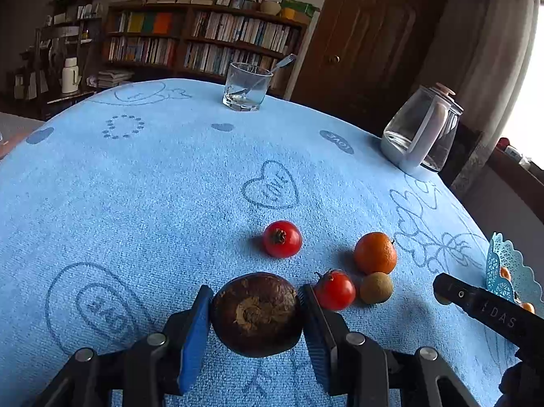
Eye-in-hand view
Of the red fruit seen at (282, 238) and the dark brown round fruit seen at (254, 314), is the red fruit seen at (282, 238) the one that isn't nearer the camera?
yes

With a gradient filter shading the upper part of the frame, which of the dark brown round fruit seen at (254, 314) or the red fruit seen at (282, 238) receives heavier shading?
the red fruit

